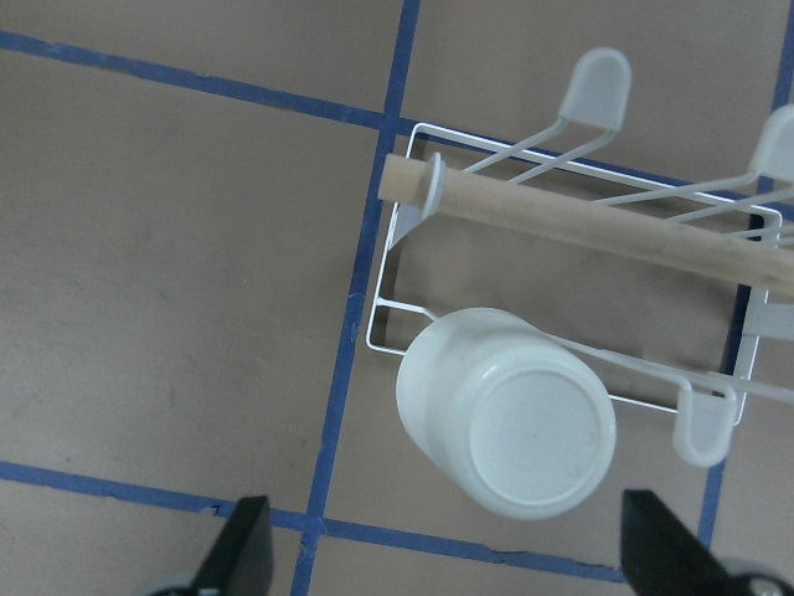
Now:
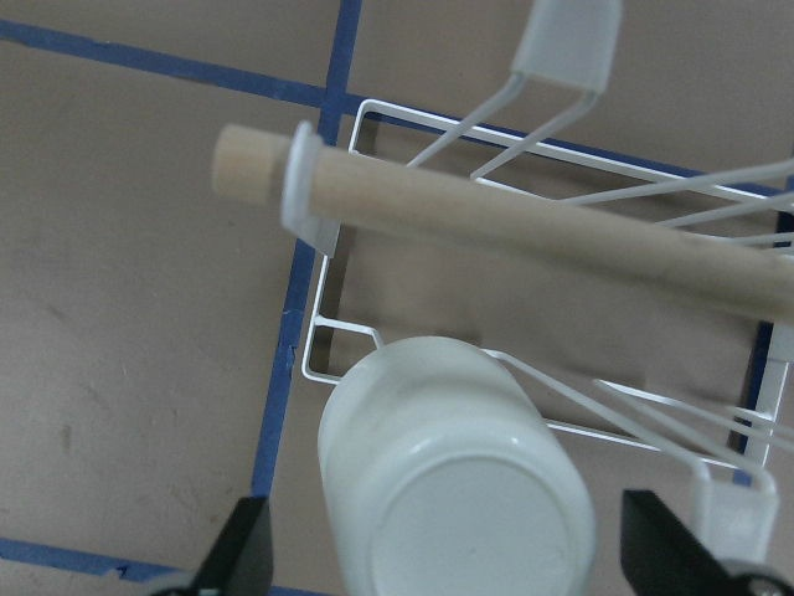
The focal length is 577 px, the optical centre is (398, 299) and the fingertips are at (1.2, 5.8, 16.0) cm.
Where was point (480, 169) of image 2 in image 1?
[516, 178]
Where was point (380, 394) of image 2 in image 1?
[459, 340]
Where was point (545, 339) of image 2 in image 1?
[561, 316]
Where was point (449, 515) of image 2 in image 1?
[519, 410]
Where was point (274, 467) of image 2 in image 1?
[341, 422]
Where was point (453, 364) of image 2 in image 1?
[507, 321]
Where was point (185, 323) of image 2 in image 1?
[268, 304]
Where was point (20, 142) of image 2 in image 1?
[135, 155]
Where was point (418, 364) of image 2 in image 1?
[483, 321]
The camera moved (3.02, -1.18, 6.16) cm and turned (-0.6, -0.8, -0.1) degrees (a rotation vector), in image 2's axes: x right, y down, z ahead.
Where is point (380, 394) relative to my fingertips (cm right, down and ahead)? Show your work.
Same point in image 1: (459, 340)
Lens distortion: small
Without the rotation = (459, 340) rotated by (0.6, 0.8, 0.1) degrees = (467, 334)
Parallax in x = 467 - 380 = 87 px
Pixels from centre = 467 - 398 = 69 px
Depth = (focal length · move right - pixels from centre · move ahead) / parallax = (577 · 3.02 - 69 · 6.16) / 87 = (1742.54 - 425.04) / 87 = 1317.5 / 87 = 15.1 cm
Right of the camera = (x - centre x) · depth / focal length = (380 - 398) · 15.1 / 577 = -0.5 cm
Down from the camera = (y - centre y) · depth / focal length = (394 - 299) · 15.1 / 577 = 2.5 cm
Offset = (right, down, depth) - fingertips = (-0.5, 2.5, 15.1) - (1.2, 5.8, 16.0) = (-1.7, -3.3, -0.9) cm
Would closing now pinch that exact spot? no
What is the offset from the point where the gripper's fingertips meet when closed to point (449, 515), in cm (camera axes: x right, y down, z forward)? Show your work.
Same point in image 1: (519, 410)
Lens distortion: small
Without the rotation = (519, 410) rotated by (0.6, 0.8, 0.1) degrees = (527, 404)
Parallax in y = 404 - 515 = -111 px
Pixels from centre = 404 - 299 = 105 px
Depth = (focal length · move down - pixels from centre · move ahead) / parallax = (577 · (-1.18) - 105 · 6.16) / (-111) = (-680.86 - 646.8) / (-111) = -1327.66 / (-111) = 12.0 cm
Right of the camera = (x - centre x) · depth / focal length = (449 - 398) · 12.0 / 577 = 1.1 cm
Down from the camera = (y - centre y) · depth / focal length = (515 - 299) · 12.0 / 577 = 4.5 cm
Offset = (right, down, depth) - fingertips = (1.1, 4.5, 12.0) - (1.2, 5.8, 16.0) = (-0.1, -1.3, -4.0) cm
Would closing now pinch that exact spot? maybe
